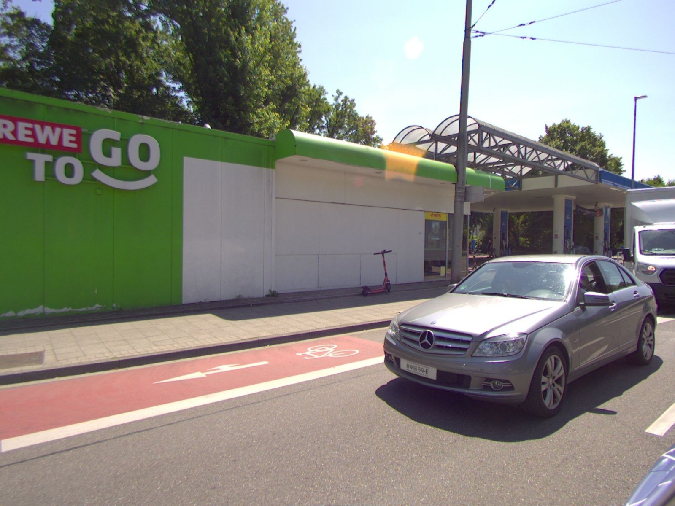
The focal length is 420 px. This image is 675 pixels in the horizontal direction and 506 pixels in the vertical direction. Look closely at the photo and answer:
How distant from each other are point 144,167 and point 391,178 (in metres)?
7.44

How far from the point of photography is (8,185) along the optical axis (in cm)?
711

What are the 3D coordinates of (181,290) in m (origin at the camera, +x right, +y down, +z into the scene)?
(-3.35, 0.77, 9.01)

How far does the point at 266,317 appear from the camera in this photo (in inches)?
325

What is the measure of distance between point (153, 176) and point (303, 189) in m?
3.92

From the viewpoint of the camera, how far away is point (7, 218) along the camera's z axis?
282 inches

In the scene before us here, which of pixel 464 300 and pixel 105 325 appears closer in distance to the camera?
pixel 464 300

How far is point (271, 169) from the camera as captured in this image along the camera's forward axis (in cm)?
1031

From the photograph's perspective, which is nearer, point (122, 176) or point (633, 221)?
point (122, 176)

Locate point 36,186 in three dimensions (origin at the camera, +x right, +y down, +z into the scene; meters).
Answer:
(-5.27, -1.13, 7.37)

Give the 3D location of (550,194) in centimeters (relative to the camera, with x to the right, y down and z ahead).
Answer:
(1518, -400, 2967)

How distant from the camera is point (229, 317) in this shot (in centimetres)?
806

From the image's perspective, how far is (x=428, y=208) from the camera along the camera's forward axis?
14.6 metres

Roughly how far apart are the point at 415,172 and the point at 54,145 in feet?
28.9

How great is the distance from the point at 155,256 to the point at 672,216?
13478 mm

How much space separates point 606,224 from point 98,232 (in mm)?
36256

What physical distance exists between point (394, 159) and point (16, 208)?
861cm

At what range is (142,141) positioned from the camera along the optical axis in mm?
8315

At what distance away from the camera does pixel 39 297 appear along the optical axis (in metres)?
7.46

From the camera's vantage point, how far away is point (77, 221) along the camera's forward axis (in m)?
7.79

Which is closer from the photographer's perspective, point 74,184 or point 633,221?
point 74,184

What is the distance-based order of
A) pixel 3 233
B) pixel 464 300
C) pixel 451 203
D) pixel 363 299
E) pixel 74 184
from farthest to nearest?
pixel 451 203
pixel 363 299
pixel 74 184
pixel 3 233
pixel 464 300

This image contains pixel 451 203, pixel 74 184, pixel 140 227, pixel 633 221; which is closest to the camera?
pixel 74 184
